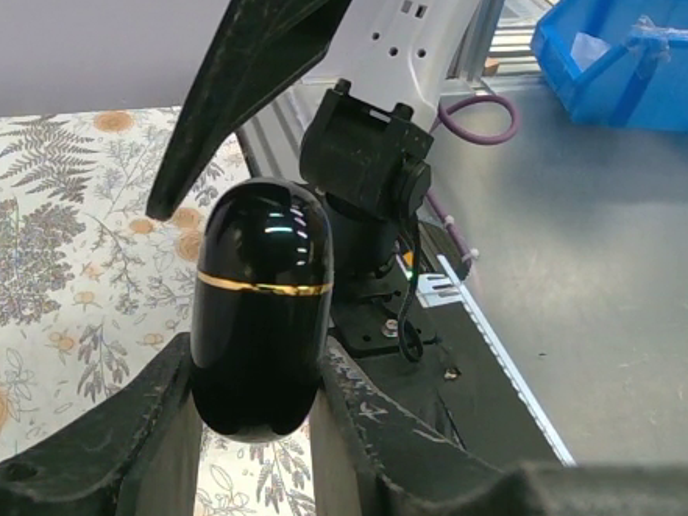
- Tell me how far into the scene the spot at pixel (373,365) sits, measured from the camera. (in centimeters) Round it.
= 49
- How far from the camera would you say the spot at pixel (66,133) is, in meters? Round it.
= 0.65
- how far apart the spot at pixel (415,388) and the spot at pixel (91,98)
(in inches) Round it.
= 19
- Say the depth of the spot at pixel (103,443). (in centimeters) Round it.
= 8
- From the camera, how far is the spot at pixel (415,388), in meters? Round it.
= 0.48
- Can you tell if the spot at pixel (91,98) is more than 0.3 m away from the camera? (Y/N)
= Y.
